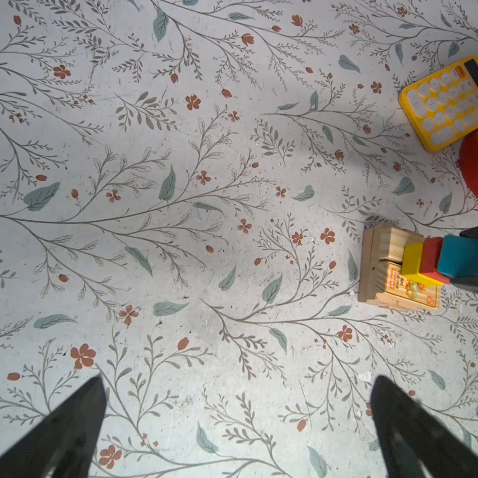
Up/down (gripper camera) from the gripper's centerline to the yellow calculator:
up
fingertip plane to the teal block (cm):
12
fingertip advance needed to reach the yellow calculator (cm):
32
